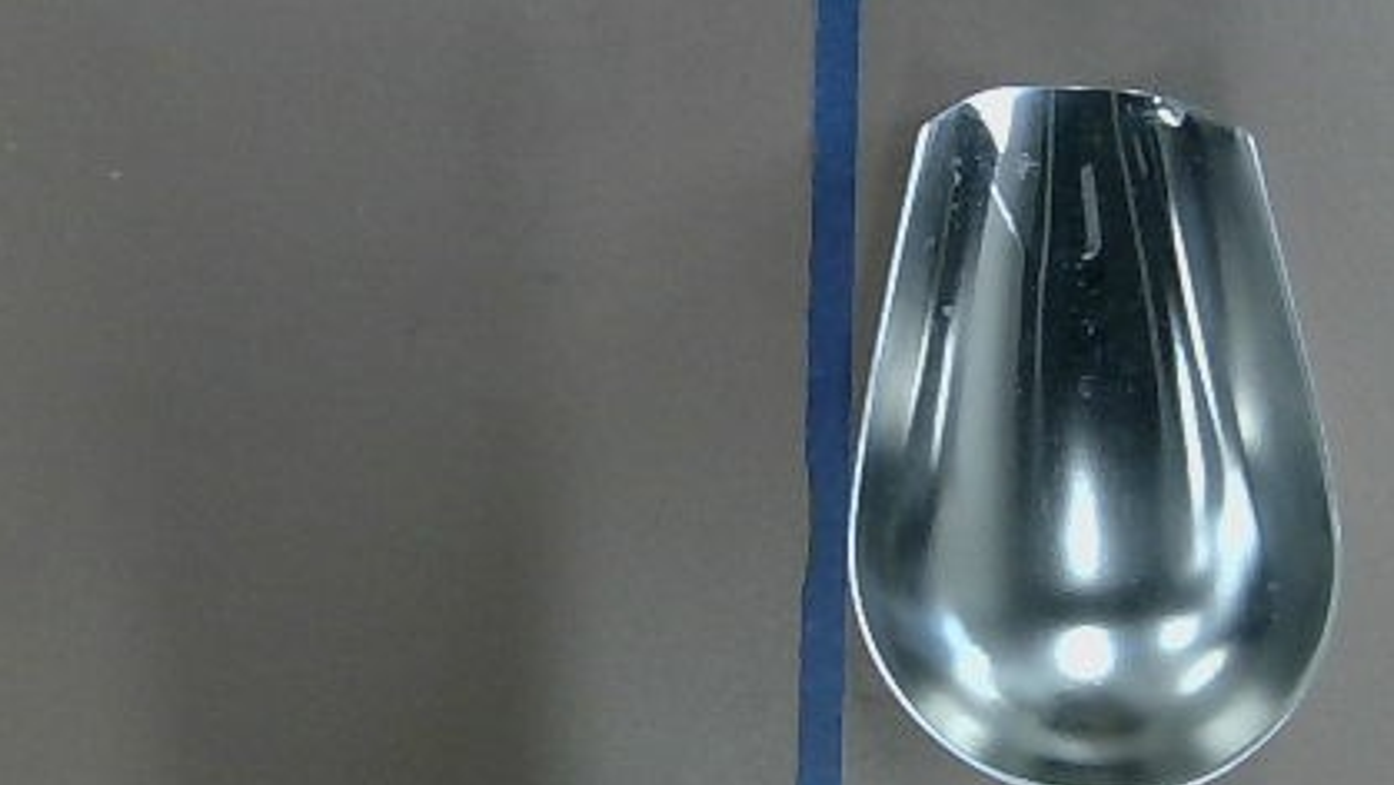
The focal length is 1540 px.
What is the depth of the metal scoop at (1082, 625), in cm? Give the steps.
Actual size ≈ 9.6 cm
Edges: (860, 625), (1329, 625)
Size in pixels = 1329 − 860 = 469 px
Distance from the camera = focal length × actual size ÷ size in pixels = 1540 × 9.6 ÷ 469 = 31.5 cm
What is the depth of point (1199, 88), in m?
0.34
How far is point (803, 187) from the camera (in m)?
0.34
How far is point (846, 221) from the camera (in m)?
0.34
